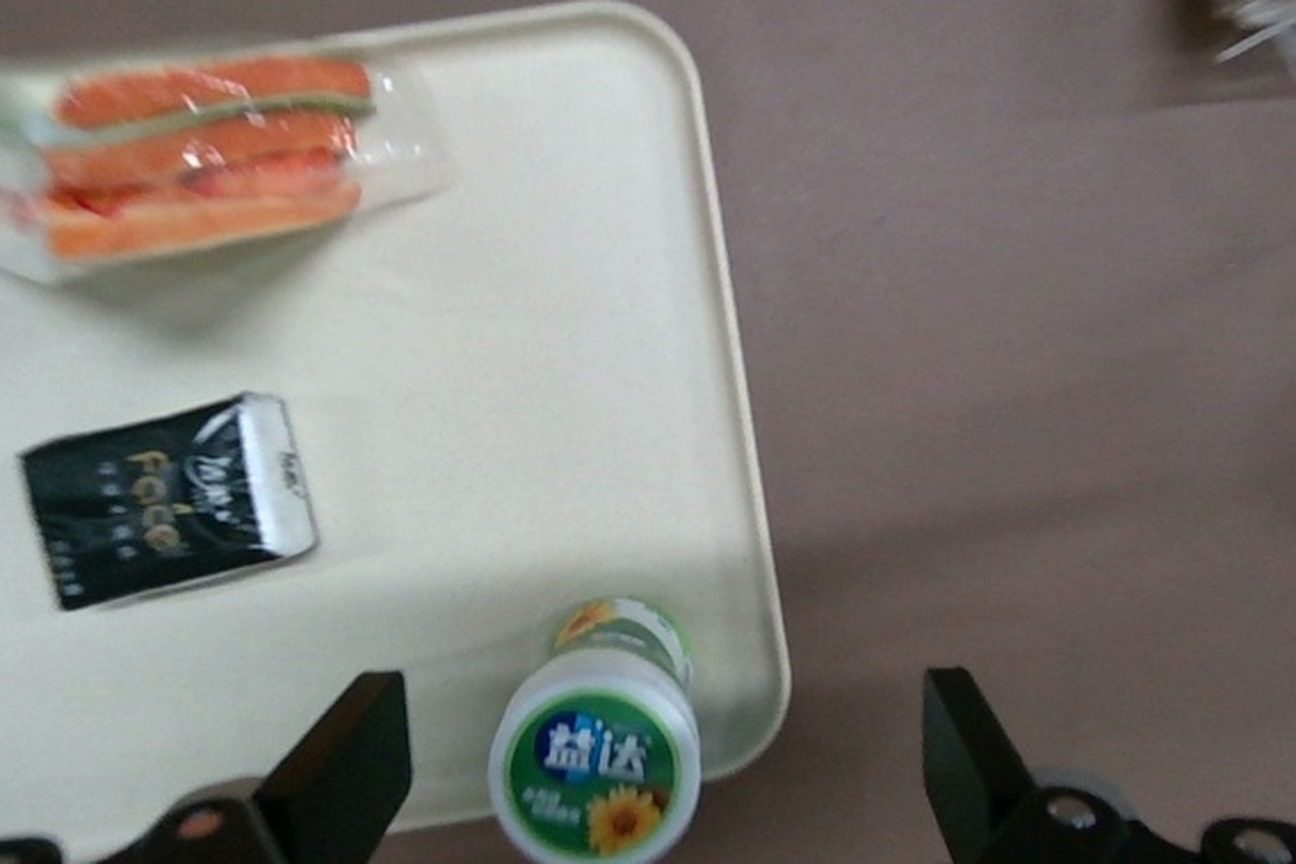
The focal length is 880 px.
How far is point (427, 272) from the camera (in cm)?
30.4
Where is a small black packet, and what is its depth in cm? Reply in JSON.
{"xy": [169, 500], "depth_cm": 27.2}
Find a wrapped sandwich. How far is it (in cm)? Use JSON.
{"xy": [208, 160], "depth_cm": 23.8}
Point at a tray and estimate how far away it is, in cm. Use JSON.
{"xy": [537, 356], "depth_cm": 30.5}
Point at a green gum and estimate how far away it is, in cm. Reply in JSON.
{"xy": [594, 764], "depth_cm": 18.4}
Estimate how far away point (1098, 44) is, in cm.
31.2
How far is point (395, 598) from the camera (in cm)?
30.4
